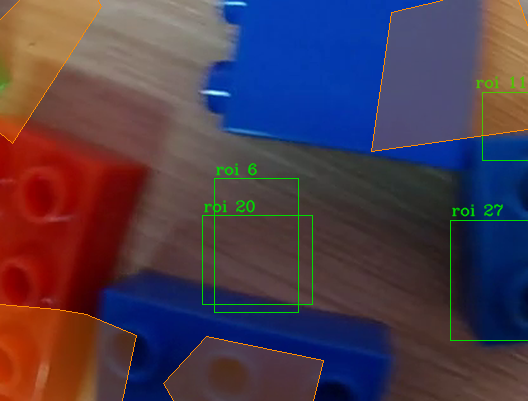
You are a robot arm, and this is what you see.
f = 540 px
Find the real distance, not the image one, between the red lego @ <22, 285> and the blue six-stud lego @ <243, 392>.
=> About 43 millimetres
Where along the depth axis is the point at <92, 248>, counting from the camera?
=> About 89 millimetres
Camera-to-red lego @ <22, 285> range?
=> About 86 millimetres
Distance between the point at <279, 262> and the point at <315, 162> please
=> About 19 millimetres
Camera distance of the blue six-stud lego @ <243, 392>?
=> About 79 millimetres
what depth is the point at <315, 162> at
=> About 95 millimetres
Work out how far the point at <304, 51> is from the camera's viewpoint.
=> About 80 millimetres
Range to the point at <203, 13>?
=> About 97 millimetres
